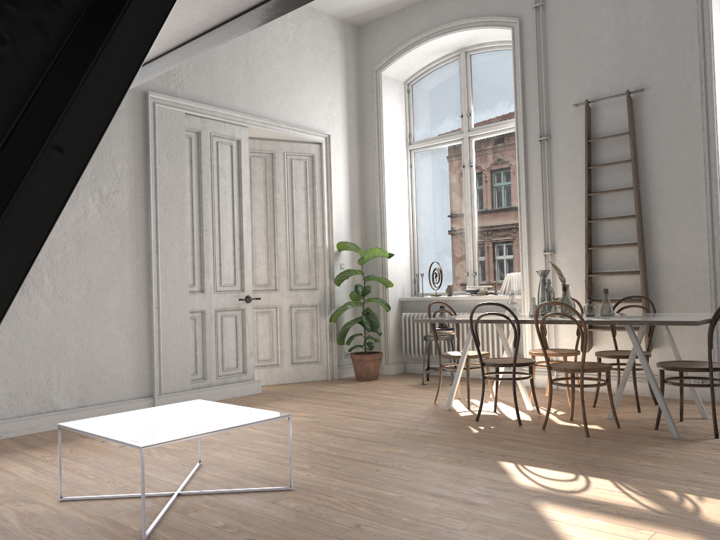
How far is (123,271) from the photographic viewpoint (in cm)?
551

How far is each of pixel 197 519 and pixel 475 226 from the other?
530cm

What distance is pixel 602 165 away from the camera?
19.1ft

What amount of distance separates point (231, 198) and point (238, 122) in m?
0.80

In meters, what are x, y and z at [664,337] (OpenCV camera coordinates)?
(2.71, 0.56, 5.56)

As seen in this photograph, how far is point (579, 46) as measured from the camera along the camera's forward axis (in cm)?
608

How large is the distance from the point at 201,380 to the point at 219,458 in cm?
224

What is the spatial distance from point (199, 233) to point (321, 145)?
2.05 m

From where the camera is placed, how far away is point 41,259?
16.4 ft

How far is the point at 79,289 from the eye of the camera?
5.22 m

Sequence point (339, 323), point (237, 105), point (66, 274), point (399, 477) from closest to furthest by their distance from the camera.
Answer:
1. point (399, 477)
2. point (66, 274)
3. point (237, 105)
4. point (339, 323)

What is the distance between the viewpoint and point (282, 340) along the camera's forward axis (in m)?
7.14

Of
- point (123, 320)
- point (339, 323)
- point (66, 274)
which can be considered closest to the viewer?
point (66, 274)

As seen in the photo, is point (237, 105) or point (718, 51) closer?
point (718, 51)

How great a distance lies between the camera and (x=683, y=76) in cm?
546

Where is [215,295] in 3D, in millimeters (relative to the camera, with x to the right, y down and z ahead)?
(-1446, 203, 6241)

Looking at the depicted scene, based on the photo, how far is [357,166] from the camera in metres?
7.90

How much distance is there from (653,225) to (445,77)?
10.9ft

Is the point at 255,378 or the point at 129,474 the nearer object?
the point at 129,474

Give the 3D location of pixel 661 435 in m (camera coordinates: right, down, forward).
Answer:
(2.02, 1.07, 4.18)

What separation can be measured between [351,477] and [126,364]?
2.89 metres

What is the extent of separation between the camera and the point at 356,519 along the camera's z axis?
280 centimetres
